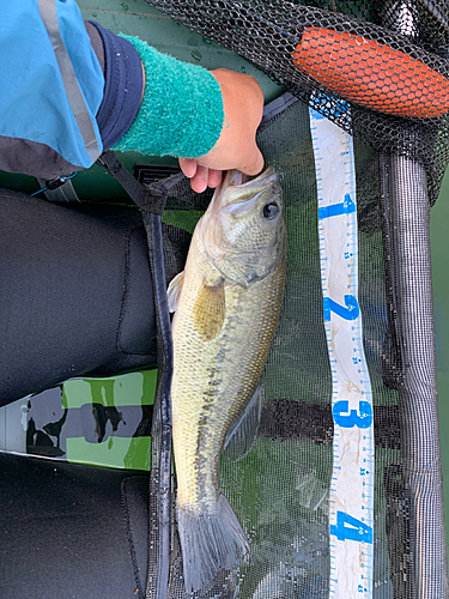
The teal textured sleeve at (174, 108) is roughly 3in across.
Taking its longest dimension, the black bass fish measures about 17in.
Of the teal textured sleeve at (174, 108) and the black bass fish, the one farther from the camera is the black bass fish.
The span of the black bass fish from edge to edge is 3in.
